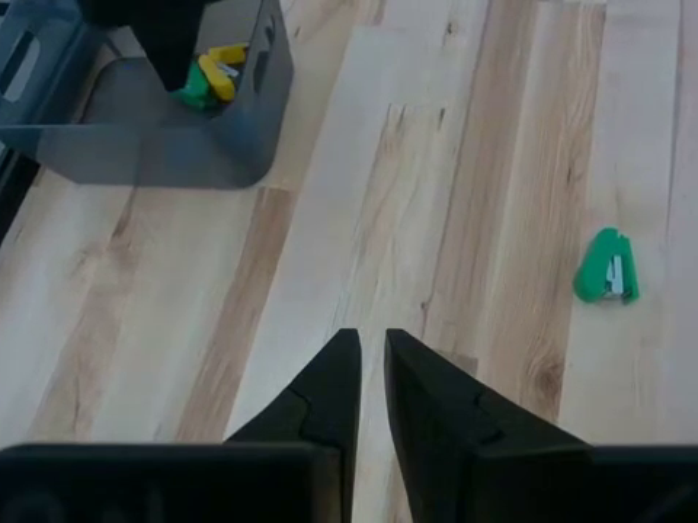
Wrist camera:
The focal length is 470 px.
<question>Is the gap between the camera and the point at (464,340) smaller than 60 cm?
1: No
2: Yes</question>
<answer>2</answer>
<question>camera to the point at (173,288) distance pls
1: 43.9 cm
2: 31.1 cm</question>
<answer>2</answer>
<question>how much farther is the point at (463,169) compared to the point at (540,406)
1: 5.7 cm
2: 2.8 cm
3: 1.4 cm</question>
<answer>1</answer>
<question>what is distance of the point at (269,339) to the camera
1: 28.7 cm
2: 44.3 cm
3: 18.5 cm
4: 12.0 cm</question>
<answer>1</answer>
